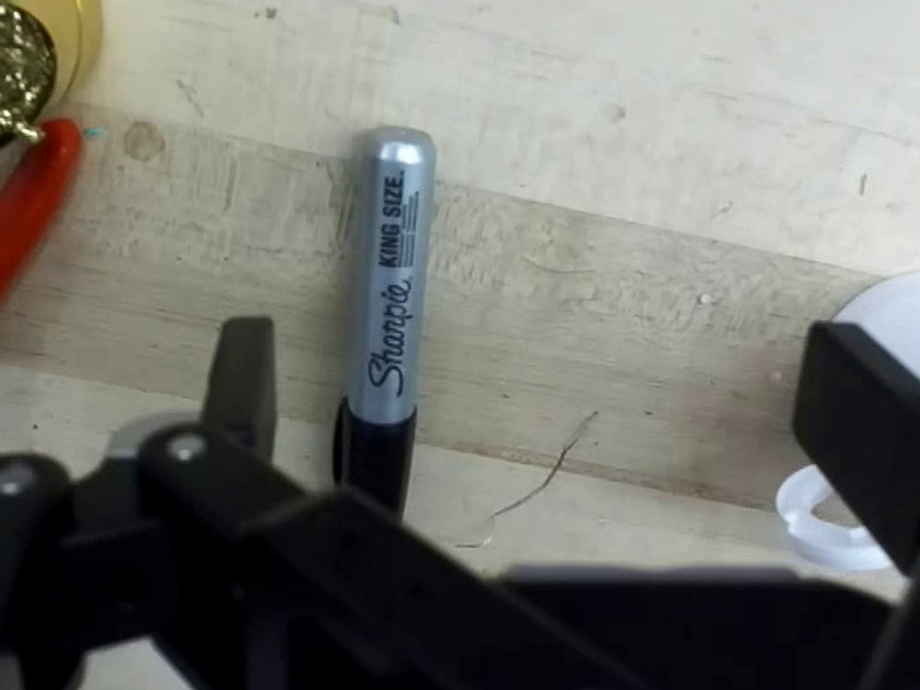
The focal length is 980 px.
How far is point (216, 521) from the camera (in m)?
0.10
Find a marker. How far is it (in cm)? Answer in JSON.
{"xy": [395, 149], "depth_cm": 27.1}
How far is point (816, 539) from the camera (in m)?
0.26
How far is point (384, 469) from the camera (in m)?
0.31
